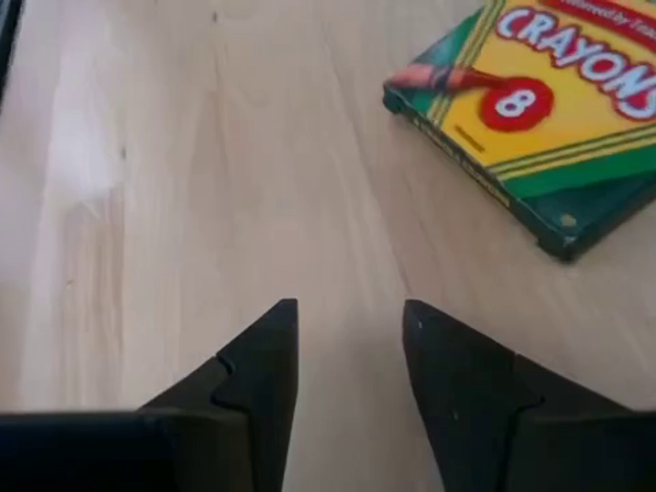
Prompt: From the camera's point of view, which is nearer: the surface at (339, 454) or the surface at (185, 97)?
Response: the surface at (339, 454)

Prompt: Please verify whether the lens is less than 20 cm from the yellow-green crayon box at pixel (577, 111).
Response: yep

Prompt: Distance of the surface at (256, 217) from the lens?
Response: 14 cm

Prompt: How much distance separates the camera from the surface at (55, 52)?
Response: 25 cm

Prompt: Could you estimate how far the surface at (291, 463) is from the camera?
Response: 11 cm

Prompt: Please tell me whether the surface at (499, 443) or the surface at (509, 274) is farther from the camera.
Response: the surface at (509, 274)

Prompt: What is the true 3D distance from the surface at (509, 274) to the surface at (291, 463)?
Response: 7 cm

